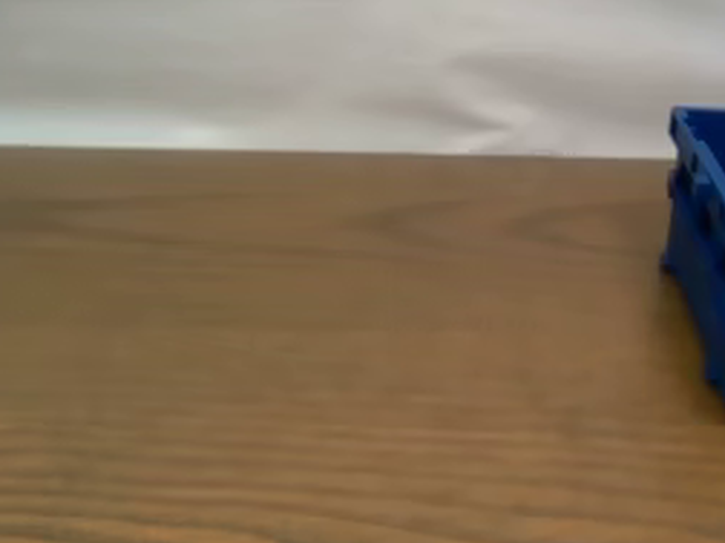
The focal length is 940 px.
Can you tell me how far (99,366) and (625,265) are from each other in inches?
10.66

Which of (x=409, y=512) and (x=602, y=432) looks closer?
(x=409, y=512)

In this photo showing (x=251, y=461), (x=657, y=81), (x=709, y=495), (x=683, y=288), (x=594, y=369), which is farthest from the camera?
(x=657, y=81)

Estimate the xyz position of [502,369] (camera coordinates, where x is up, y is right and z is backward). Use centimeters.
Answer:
(-4.5, 6.4, -42.1)

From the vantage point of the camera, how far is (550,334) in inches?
17.42

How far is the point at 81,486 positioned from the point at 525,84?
0.373 metres

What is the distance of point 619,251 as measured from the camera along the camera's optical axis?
0.509 m

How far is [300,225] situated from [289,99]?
0.112 metres

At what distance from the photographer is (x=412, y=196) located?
0.575 metres

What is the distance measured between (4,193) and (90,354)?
0.197 meters

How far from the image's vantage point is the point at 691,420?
14.98 inches

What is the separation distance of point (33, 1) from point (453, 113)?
267 mm

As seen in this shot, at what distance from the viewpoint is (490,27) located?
582 mm

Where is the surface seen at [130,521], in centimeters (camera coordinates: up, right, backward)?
(-9.1, -8.3, -34.9)

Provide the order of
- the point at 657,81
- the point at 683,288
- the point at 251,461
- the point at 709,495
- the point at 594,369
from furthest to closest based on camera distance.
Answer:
the point at 657,81, the point at 683,288, the point at 594,369, the point at 251,461, the point at 709,495

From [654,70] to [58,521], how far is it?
17.20 inches

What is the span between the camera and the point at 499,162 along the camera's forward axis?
0.621 metres

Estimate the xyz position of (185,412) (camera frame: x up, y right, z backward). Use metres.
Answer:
(-0.060, -0.073, -0.404)

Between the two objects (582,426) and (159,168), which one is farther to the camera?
(159,168)

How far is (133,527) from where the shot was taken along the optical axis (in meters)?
0.346

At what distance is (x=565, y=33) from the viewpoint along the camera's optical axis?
579 millimetres

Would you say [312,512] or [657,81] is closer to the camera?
[312,512]

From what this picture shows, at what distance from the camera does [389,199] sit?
0.576 meters
